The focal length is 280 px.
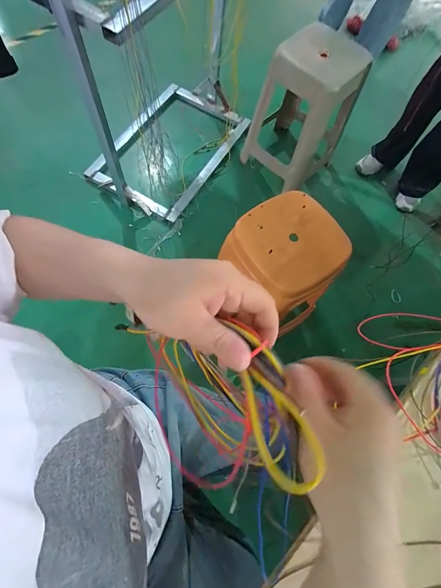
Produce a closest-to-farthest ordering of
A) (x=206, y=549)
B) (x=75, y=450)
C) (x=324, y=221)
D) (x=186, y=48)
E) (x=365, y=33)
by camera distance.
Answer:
(x=75, y=450), (x=206, y=549), (x=324, y=221), (x=186, y=48), (x=365, y=33)

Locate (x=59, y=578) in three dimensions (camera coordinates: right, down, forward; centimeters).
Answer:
(-9.6, 16.8, 15.4)

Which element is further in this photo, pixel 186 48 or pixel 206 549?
pixel 186 48

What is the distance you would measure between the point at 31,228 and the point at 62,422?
0.634 feet

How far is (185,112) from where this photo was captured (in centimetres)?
145.1

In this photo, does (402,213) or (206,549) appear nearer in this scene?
(206,549)

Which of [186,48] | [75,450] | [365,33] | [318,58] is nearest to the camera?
[75,450]

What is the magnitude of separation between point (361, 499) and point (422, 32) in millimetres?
2873

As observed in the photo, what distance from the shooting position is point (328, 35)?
41.91 inches

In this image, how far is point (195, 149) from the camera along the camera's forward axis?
1.411 m

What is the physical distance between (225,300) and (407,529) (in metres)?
0.381

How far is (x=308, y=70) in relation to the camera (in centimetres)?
106.5

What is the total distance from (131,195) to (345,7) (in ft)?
5.413

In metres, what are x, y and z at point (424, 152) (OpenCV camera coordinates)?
(0.902, -0.620, 1.287)

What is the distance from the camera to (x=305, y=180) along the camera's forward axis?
4.532 feet

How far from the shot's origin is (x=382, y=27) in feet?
5.122

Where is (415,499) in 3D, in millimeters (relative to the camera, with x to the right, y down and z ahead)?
(242, 257, 340)

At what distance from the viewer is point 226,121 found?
1.431 metres

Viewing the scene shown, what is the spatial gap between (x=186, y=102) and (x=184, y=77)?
0.360 ft

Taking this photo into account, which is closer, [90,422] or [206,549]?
[90,422]

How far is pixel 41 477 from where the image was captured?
16.5cm

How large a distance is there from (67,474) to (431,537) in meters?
0.420

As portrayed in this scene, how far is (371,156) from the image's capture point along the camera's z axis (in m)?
1.419
